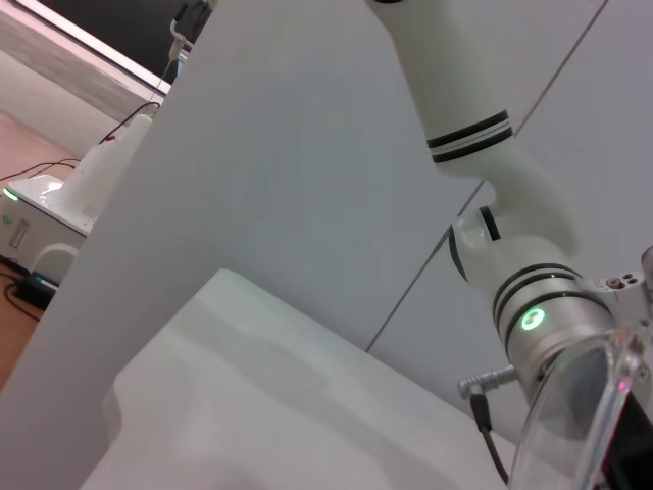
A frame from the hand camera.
What depth would a depth sensor at the camera report for the spot at pixel (x=359, y=361)?
30.6 inches

Tell me how far into the scene the spot at pixel (x=578, y=93) sits, measured from the camera.
29.9 inches

What's the straight distance from the spot at pixel (x=145, y=61) over to the spot at pixel (x=318, y=63)?
151.9 inches

Find the distance between the spot at pixel (x=318, y=63) and the camera.
30.3 inches

Estimate how far the spot at pixel (x=138, y=368) lies from the spot at pixel (x=359, y=361) in the physical scene.
14.7 inches

depth from camera for the spot at pixel (x=145, y=61)
167.8 inches

